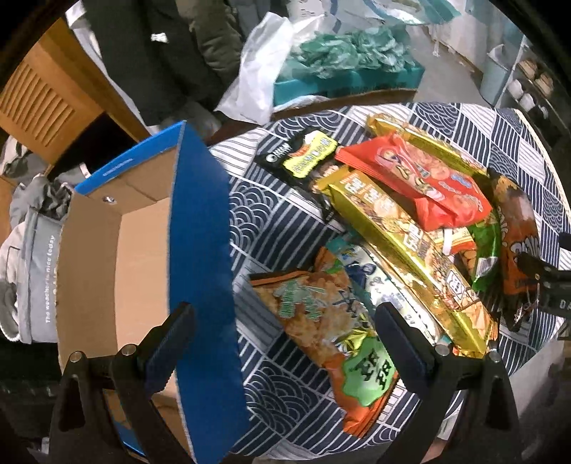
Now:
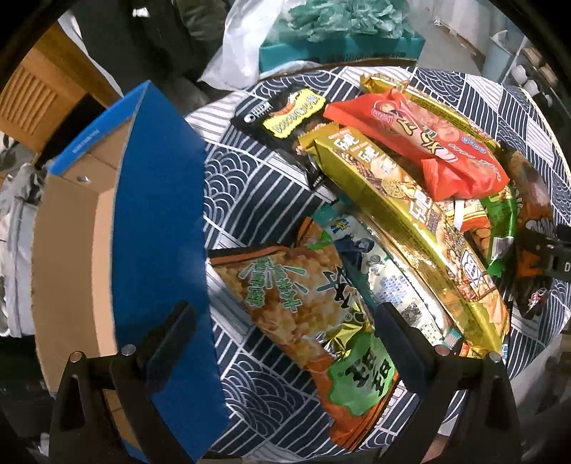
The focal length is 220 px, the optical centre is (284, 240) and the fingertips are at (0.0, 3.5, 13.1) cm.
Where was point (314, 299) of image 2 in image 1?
[331, 311]
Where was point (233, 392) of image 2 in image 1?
[254, 395]
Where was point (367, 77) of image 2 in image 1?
[372, 118]
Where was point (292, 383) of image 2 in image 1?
[308, 383]
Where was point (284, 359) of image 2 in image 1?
[304, 362]
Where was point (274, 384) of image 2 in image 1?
[293, 386]
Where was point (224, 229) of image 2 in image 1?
[250, 255]
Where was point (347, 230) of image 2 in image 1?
[354, 257]
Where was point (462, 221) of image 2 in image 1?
[451, 246]
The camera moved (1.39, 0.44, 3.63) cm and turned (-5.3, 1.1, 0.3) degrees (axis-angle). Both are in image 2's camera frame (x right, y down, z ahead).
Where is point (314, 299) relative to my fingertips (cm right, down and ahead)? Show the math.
Match in image 1: (331, 311)
Lens distortion: too large to triangulate
Depth by eye ~ 10.9 cm
Right of the camera = (x - centre x) * depth / focal length = (314 - 284) * 10.9 / 220 = 1.5 cm
Down from the camera = (y - centre y) * depth / focal length = (299 - 240) * 10.9 / 220 = 2.9 cm
Offset = (right, down, depth) - fingertips = (1.5, 2.9, 10.9) - (0.0, 3.5, 13.1) = (1.5, -0.6, -2.2) cm
Would closing now pinch that exact spot? maybe
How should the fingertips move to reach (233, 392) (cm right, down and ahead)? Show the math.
Match in image 1: (254, 395)
Lens distortion: too large to triangulate
Depth by eye ~ 16.4 cm
Right of the camera ~ -4.7 cm
Down from the camera ~ 14.1 cm
Offset = (right, down, depth) - fingertips = (-4.7, 14.1, 16.4) - (0.0, 3.5, 13.1) = (-4.7, 10.6, 3.3) cm
Would closing now pinch that exact spot? no
